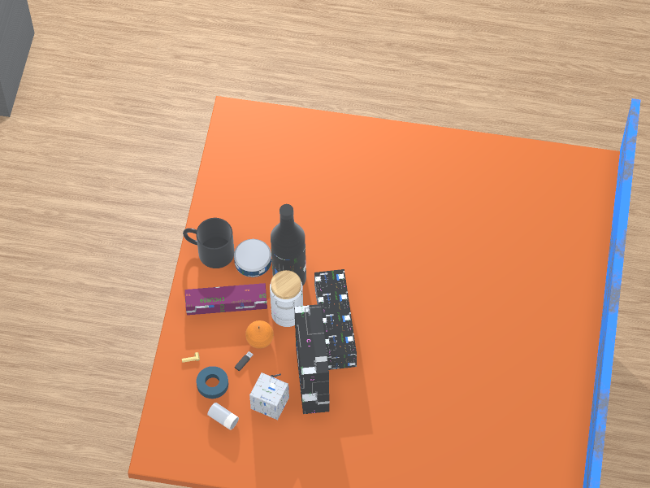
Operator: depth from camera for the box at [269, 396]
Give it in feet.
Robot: 13.9
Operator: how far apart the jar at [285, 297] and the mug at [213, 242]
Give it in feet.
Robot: 1.0
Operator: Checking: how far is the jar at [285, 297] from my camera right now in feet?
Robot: 14.0
